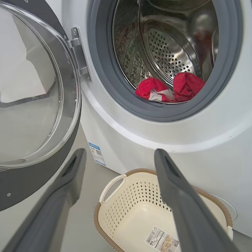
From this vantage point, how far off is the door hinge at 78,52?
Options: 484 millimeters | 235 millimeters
484 millimeters
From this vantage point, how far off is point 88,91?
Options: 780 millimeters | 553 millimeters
553 millimeters
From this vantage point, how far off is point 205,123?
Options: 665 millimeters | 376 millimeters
376 millimeters
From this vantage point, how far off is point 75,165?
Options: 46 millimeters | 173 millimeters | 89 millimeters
89 millimeters
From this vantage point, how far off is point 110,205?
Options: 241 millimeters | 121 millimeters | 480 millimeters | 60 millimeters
480 millimeters
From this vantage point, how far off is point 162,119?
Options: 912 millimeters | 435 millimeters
435 millimeters
